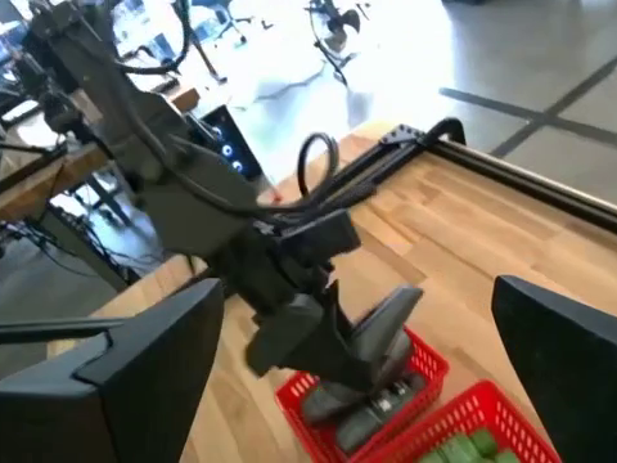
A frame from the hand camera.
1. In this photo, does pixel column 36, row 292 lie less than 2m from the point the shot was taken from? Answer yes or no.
no
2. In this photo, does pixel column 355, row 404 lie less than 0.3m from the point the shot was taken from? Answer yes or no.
no
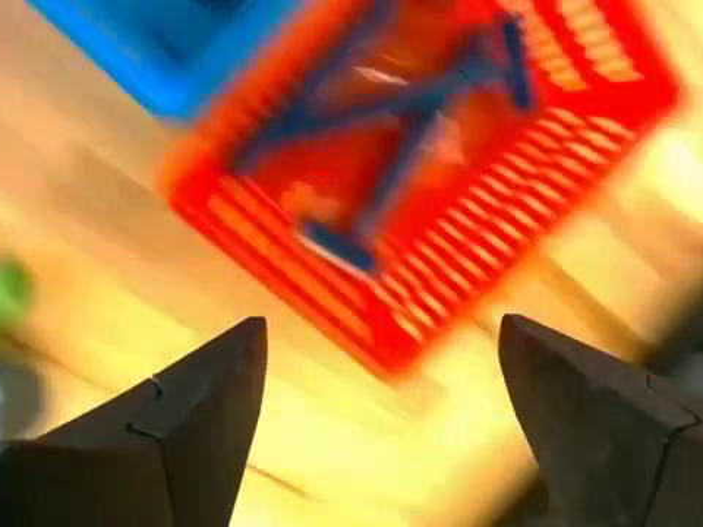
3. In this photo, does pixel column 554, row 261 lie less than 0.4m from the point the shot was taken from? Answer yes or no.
yes
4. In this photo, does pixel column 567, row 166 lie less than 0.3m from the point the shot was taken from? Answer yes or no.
yes
